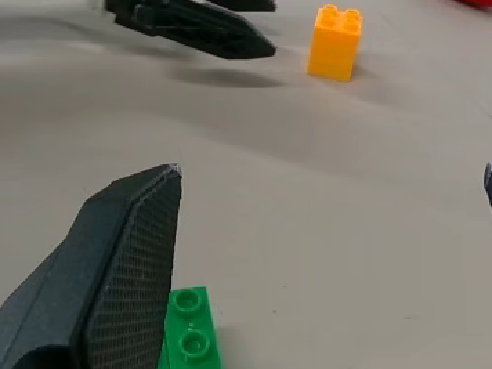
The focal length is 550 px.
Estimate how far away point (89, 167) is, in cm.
26.6
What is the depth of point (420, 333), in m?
0.21
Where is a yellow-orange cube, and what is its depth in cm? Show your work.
Pixel: (336, 29)
Endpoints: (328, 76), (341, 13)
Span in the image = sqrt((341 - 328)**2 + (76 - 13)**2) = 64 px
Actual span ~ 4.3 cm
Distance = focal length * actual span / span in the image = 550 * 4.3 / 64 = 37.0 cm
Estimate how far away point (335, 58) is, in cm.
36.1
